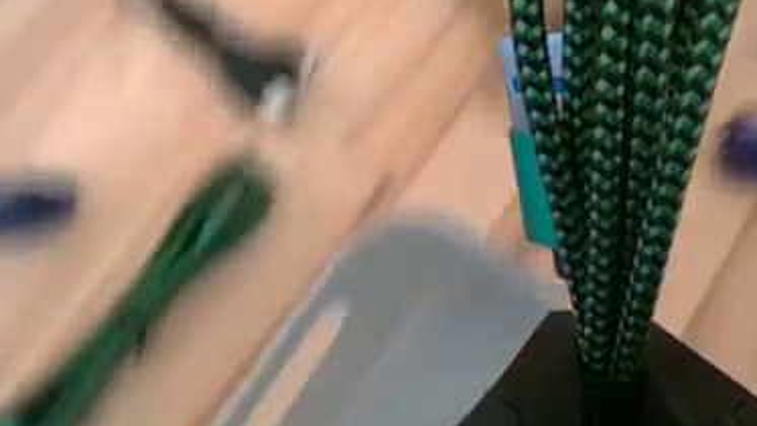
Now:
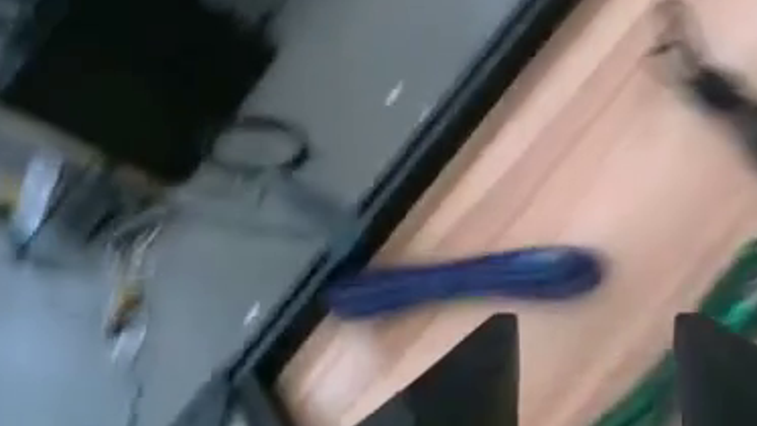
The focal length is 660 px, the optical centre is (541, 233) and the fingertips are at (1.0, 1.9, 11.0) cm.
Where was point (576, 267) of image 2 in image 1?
[36, 206]
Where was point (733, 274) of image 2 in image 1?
[202, 197]
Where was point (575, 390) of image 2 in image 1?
[47, 326]
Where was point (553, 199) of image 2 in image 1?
[16, 123]
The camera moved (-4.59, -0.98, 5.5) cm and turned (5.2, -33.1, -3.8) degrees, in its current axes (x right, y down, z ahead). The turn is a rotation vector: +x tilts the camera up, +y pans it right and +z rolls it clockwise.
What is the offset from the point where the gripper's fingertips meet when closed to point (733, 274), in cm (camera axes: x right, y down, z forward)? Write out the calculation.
In image 1: (202, 197)
Lens distortion: small
Corrected for the turn = (202, 197) rotated by (-5.2, 33.1, 3.8) degrees = (610, 251)
Parallax in x = 610 - 733 = -123 px
Pixels from centre = 610 - 541 = 69 px
Depth = (focal length · move right - pixels from centre · move ahead) / parallax = (660 · (-4.59) - 69 · 5.5) / (-123) = (-3029.4 - 379.5) / (-123) = -3408.9 / (-123) = 27.7 cm
Right of the camera = (x - centre x) · depth / focal length = (733 - 541) · 27.7 / 660 = 8.1 cm
Down from the camera = (y - centre y) · depth / focal length = (274 - 233) · 27.7 / 660 = 1.7 cm
From the fingertips = (right, down, depth) - fingertips = (8.1, 1.7, 27.7) - (1.0, 1.9, 11.0) = (7.1, -0.2, 16.7) cm
Between the fingers? no
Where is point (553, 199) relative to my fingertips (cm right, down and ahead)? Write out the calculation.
In image 1: (16, 123)
Lens distortion: too large to triangulate
Depth by eye ≈ 34.7 cm
Right of the camera = (x - centre x) · depth / focal length = (553 - 541) · 34.7 / 660 = 0.6 cm
Down from the camera = (y - centre y) · depth / focal length = (199 - 233) · 34.7 / 660 = -1.8 cm
From the fingertips = (right, down, depth) - fingertips = (0.6, -1.8, 34.7) - (1.0, 1.9, 11.0) = (-0.4, -3.7, 23.7) cm
Between the fingers? no
